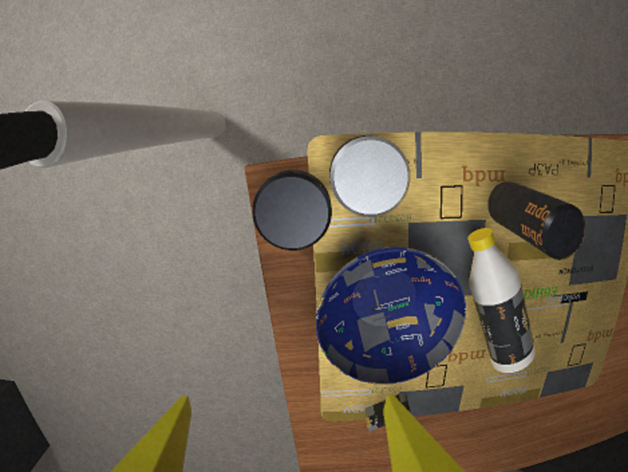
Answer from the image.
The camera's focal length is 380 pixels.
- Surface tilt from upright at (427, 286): 48 degrees
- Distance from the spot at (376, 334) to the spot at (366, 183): 0.195 m
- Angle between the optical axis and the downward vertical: 16 degrees
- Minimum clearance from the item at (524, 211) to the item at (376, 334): 0.080 m
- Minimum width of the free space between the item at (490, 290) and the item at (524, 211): 0.014 m
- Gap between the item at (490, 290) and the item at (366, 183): 0.091 m
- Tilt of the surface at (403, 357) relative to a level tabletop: 58 degrees
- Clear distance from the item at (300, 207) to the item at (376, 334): 0.039 m
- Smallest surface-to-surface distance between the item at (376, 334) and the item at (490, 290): 0.025 m
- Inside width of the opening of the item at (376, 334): 0.163 m
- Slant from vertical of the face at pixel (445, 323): 29 degrees
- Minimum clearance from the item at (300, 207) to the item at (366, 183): 0.006 m
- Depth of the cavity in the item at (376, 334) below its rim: 0.064 m
